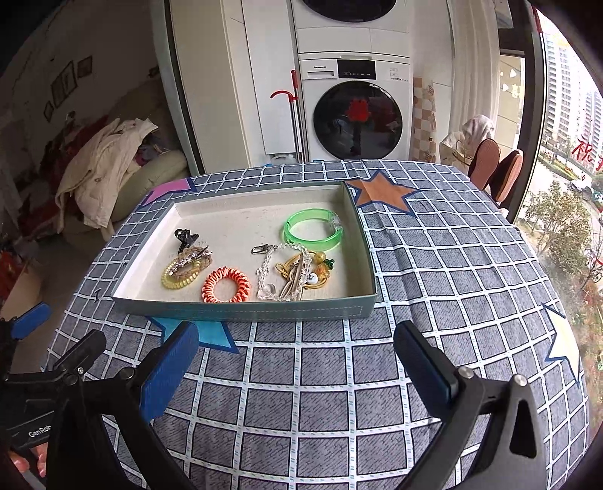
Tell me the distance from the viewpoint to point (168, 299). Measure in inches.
9.5in
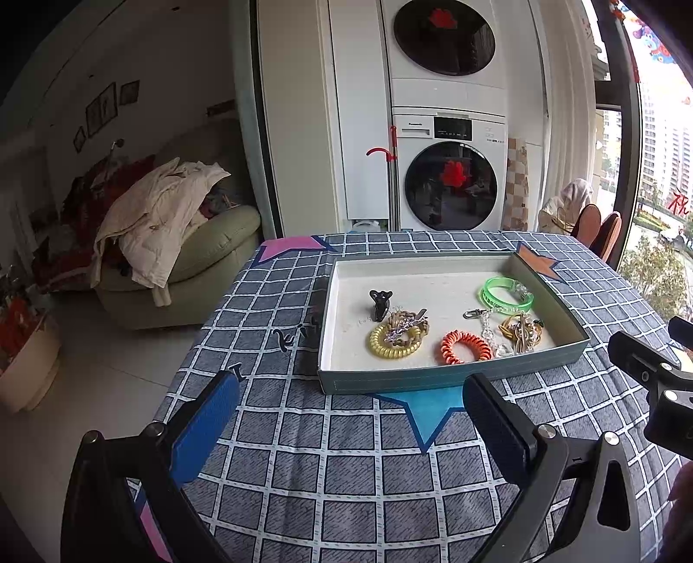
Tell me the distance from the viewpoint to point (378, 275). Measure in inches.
15.5in
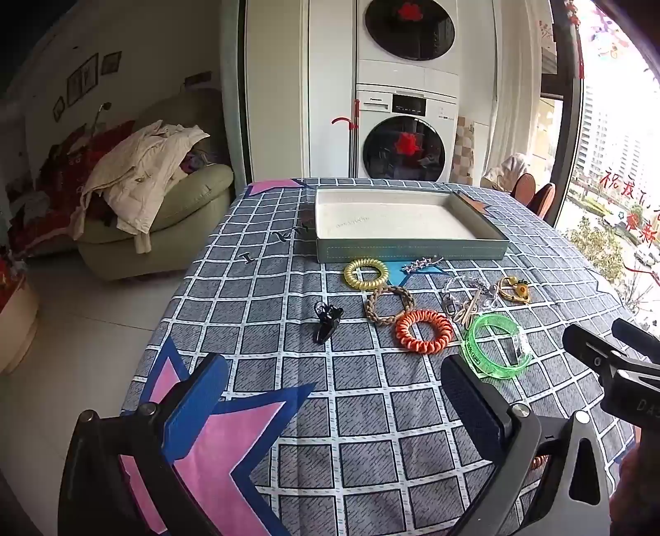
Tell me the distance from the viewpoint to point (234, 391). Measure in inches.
7.3in
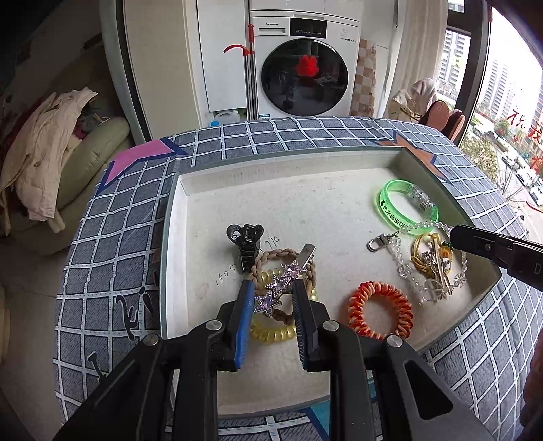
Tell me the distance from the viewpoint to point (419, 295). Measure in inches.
5.6in
